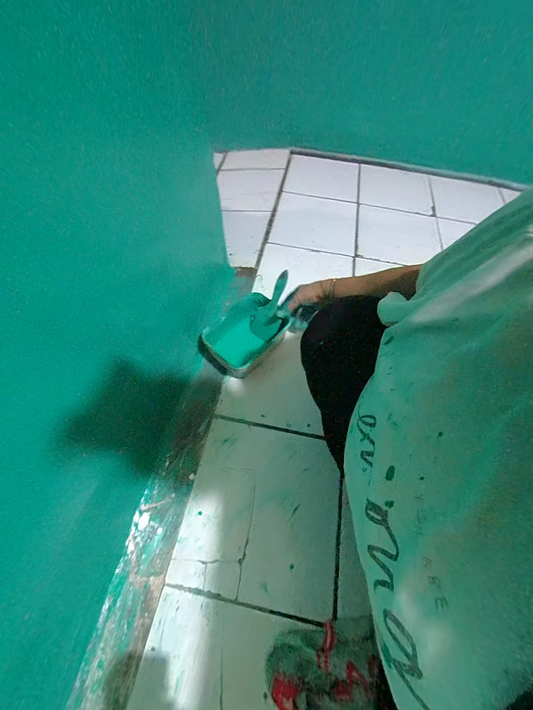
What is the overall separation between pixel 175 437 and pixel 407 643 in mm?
499

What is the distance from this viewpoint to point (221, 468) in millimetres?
543

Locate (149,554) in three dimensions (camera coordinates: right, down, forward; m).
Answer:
(-0.219, 0.372, 0.472)

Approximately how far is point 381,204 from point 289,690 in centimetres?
139.9

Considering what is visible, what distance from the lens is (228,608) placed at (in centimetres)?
43.5

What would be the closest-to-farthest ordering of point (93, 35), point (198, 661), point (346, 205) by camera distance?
point (93, 35)
point (198, 661)
point (346, 205)

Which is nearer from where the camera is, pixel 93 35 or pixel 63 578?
pixel 93 35

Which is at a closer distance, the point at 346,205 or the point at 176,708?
the point at 176,708

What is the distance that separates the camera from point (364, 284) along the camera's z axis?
1.630 feet

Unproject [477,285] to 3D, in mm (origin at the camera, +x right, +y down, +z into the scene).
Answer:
(148, -49, 177)

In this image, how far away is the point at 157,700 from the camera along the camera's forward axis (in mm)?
387

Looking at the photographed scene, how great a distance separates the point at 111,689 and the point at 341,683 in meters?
0.354

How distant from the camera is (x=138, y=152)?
49.0 cm

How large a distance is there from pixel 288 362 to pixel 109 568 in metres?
0.535

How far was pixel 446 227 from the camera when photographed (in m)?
1.063

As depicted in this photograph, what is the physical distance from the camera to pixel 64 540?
438 millimetres

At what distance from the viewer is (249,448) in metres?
0.566

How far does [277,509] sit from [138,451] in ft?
1.021

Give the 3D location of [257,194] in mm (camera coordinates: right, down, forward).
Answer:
(-39, -684, 1076)

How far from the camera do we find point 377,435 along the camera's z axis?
21.3 cm

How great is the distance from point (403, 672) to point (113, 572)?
0.515m

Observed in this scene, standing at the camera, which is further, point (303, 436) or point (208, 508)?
point (303, 436)

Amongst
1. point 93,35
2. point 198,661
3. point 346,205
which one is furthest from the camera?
point 346,205
